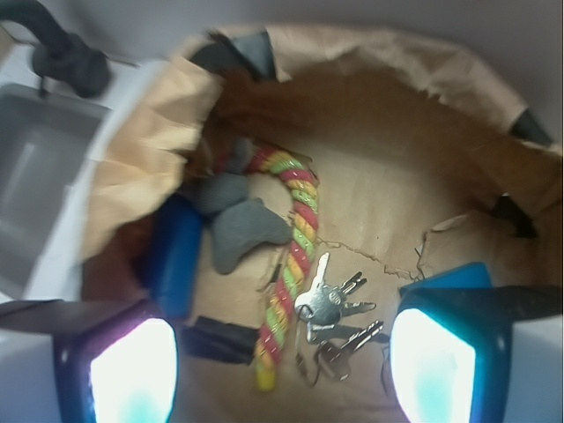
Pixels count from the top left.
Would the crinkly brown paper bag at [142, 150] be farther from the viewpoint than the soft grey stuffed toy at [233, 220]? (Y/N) N
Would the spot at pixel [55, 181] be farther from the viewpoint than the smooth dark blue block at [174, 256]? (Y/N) Y
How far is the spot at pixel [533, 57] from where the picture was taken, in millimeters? 142 millimeters
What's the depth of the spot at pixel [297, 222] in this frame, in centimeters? 20.4 centimeters
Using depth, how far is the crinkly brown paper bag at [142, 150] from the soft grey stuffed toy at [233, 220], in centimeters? 7.8 centimeters
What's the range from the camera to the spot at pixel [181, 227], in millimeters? 194 millimeters
